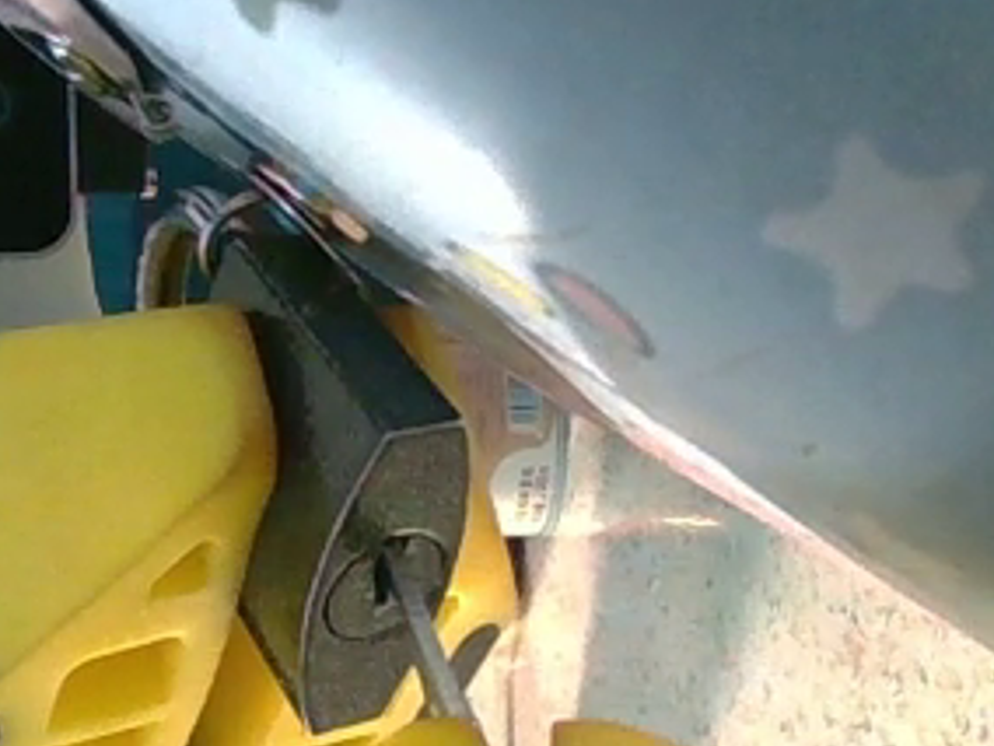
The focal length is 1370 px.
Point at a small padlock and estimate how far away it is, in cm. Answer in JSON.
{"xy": [369, 488], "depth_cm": 11.1}
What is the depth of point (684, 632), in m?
0.347
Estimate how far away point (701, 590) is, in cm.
33.2
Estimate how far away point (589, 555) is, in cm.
44.0
